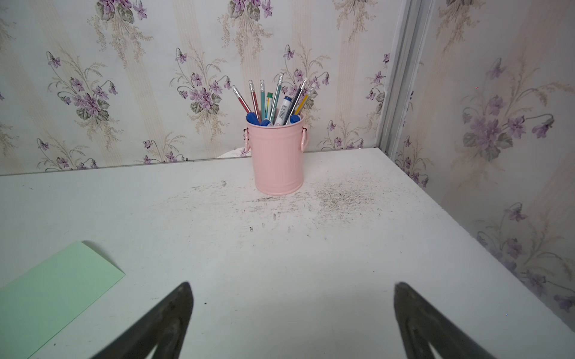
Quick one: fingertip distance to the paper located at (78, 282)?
approx. 11.1 inches
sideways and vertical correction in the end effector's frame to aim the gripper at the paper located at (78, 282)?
left by 9.5 inches and down by 4.5 inches
